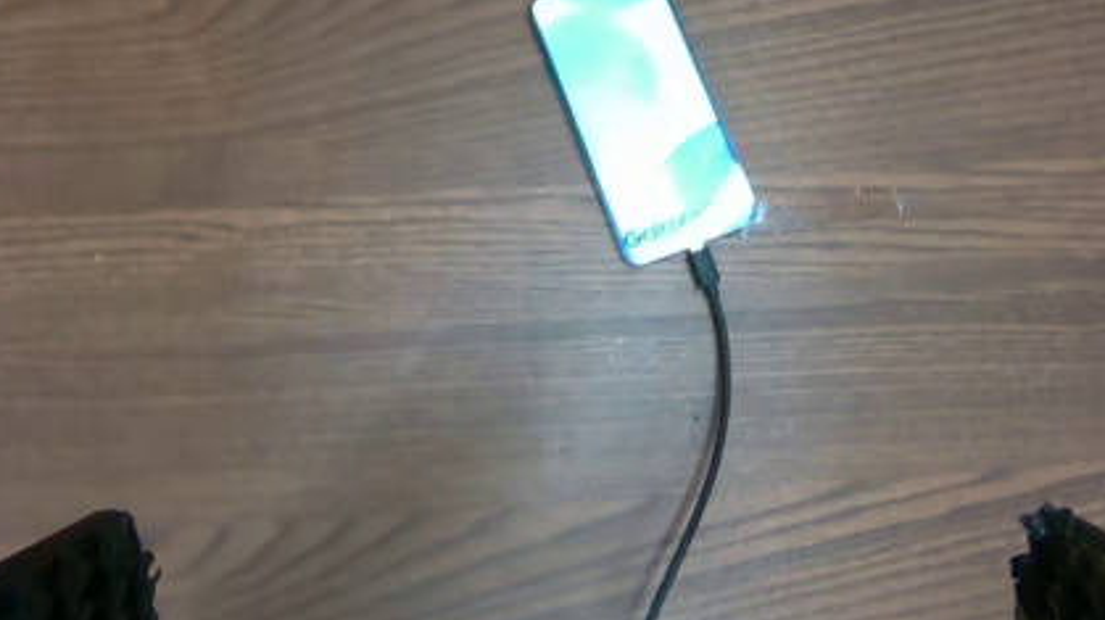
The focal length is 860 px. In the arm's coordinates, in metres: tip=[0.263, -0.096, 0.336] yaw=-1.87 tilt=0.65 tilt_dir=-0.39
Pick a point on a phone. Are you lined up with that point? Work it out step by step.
Phone: pixel (679, 201)
Where the gripper would land if it went straight down: (512, 456)
Offset right in the picture ≈ 0.084 m
Offset up in the picture ≈ 0.132 m
Picture right, in the arm's axes = (cos(yaw), sin(yaw)) = (cos(-1.87), sin(-1.87)) = (-0.295, -0.956)
Picture up, in the arm's axes = (-sin(yaw), cos(yaw)) = (0.956, -0.295)
Move = offset right × picture right + offset up × picture up = 0.084 × (-0.295, -0.956) + 0.132 × (0.956, -0.295) = (0.101, -0.119) m
Target = tip + move = (0.263, -0.096) + (0.101, -0.119) = (0.364, -0.215) m
Distance to move = √(0.101² + (-0.119)²) = 0.156 m
Lined up (within 0.02 m)? 0.156 ≥ 0.02, so no
